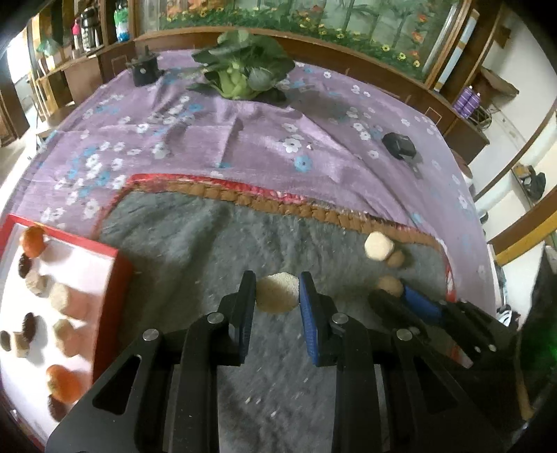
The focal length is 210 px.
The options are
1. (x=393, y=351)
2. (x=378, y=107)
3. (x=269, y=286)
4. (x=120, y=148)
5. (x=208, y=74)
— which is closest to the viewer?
(x=393, y=351)

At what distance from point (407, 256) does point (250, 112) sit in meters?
0.270

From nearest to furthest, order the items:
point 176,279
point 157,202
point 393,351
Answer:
1. point 393,351
2. point 176,279
3. point 157,202

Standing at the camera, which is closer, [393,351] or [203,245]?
[393,351]

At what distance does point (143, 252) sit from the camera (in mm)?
157

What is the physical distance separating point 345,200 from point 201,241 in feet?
0.488

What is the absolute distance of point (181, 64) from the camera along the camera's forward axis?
1.181 feet

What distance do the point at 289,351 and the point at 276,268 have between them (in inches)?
2.66

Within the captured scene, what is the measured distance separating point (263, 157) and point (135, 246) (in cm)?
16.4

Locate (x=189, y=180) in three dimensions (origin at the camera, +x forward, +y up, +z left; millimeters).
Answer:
(192, 45, 83)

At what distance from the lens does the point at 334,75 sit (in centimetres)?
42.2

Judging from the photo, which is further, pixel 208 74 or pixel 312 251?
pixel 208 74

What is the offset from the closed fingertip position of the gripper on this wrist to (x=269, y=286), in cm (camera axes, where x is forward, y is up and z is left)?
(-1.3, 0.2, 0.3)

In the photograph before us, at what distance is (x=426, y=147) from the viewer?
34.3 centimetres

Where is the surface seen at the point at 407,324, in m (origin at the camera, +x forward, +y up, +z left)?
(0.112, -0.064, -0.087)

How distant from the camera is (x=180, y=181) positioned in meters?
0.190

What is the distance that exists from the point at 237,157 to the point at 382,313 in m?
0.208

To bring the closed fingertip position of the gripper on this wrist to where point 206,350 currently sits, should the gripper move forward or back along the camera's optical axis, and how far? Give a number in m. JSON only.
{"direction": "back", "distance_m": 0.069}

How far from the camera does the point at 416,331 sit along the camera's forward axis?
103 mm

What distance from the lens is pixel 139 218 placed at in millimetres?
168

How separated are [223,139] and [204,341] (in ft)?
0.758

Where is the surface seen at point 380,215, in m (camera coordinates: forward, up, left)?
(0.222, 0.014, -0.118)

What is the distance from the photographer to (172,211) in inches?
7.01

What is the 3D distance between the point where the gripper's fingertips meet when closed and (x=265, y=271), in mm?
41

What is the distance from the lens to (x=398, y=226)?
0.211 meters

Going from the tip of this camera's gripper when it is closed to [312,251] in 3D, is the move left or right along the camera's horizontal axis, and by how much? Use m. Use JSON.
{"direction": "right", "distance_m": 0.032}
